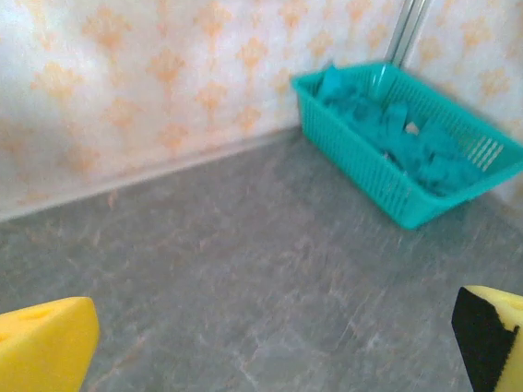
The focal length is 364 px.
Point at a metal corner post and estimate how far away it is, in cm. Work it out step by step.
Pixel: (416, 5)
Edges: (405, 0), (427, 9)
Span in the image = sqrt((427 - 405)^2 + (9 - 0)^2) = 24 px
Real span ≈ 4.6 cm
Depth = focal length * real span / span in the image = 364 * 4.6 / 24 = 69.8 cm
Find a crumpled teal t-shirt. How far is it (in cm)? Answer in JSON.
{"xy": [399, 133], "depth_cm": 69.5}
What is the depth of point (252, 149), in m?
0.660
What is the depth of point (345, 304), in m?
0.452
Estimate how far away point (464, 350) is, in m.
0.090
